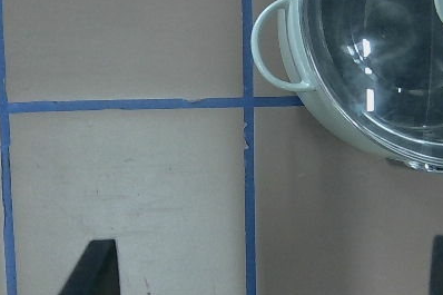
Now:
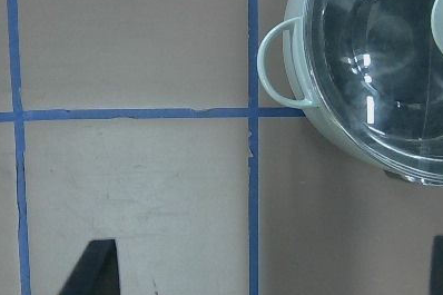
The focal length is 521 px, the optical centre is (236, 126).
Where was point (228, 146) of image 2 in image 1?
[223, 138]
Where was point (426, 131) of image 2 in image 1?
[430, 118]
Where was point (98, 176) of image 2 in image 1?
[87, 171]
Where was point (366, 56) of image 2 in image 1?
[365, 41]
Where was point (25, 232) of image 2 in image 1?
[10, 230]
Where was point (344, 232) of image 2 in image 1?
[345, 226]
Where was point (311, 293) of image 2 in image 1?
[311, 291]
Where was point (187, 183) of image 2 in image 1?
[180, 177]
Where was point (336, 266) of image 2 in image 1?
[337, 263]
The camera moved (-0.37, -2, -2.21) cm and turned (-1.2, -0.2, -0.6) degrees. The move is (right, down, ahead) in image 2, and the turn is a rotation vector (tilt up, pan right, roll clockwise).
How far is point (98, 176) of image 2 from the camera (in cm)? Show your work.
Same point in image 1: (87, 171)
Lens distortion: small
With the camera's turn undone = (87, 171) rotated by (1.2, 0.2, 0.6) degrees = (89, 158)
Shift in y = 158 − 176 = -18 px
Pixels from centre = 158 − 126 = 32 px
Depth = (focal length × move down − pixels from centre × move ahead) / shift = (521 × (-2) − 32 × (-2.21)) / (-18) = (-1042 − (-70.72)) / (-18) = -971.28 / (-18) = 54.0 cm
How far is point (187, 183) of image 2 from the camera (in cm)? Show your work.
Same point in image 1: (180, 177)
Lens distortion: small
With the camera's turn undone = (180, 177) rotated by (1.2, 0.2, 0.6) degrees = (181, 165)
Shift in y = 165 − 183 = -18 px
Pixels from centre = 165 − 126 = 39 px
Depth = (focal length × move down − pixels from centre × move ahead) / shift = (521 × (-2) − 39 × (-2.21)) / (-18) = (-1042 − (-86.19)) / (-18) = -955.81 / (-18) = 53.1 cm
